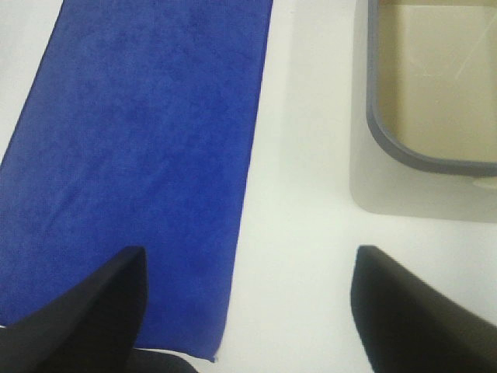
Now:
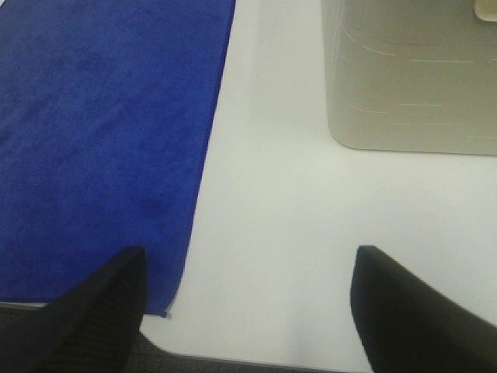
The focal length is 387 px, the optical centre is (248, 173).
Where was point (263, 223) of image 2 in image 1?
[289, 283]
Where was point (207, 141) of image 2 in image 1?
[242, 199]
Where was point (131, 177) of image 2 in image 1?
[181, 236]
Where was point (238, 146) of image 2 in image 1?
[268, 206]
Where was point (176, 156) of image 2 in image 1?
[217, 216]
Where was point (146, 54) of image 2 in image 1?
[186, 103]
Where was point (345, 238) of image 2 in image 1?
hidden
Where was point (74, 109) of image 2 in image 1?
[128, 165]
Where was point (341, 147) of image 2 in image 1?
[359, 209]
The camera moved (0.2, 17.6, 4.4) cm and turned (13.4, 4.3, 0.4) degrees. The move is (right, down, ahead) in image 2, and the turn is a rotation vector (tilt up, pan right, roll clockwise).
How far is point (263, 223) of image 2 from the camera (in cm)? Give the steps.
Match in image 1: (289, 283)
Lens distortion: small
With the camera's turn undone = (289, 283) rotated by (-13.4, -4.3, -0.4) degrees = (264, 389)
Disparity in y = 389 - 223 = 166 px
Pixels from centre = 389 - 173 = 216 px
Depth = (focal length * move down - pixels from centre * move ahead) / disparity = (387 * 17.6 - 216 * 4.4) / 166 = (6811.2 - 950.4) / 166 = 5860.8 / 166 = 35.3 cm
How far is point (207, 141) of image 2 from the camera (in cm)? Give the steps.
Match in image 1: (242, 199)
Lens distortion: small
With the camera's turn undone = (242, 199) rotated by (-13.4, -4.3, -0.4) degrees = (212, 294)
Disparity in y = 294 - 141 = 153 px
Pixels from centre = 294 - 173 = 121 px
Depth = (focal length * move down - pixels from centre * move ahead) / disparity = (387 * 17.6 - 121 * 4.4) / 153 = (6811.2 - 532.4) / 153 = 6278.8 / 153 = 41.0 cm
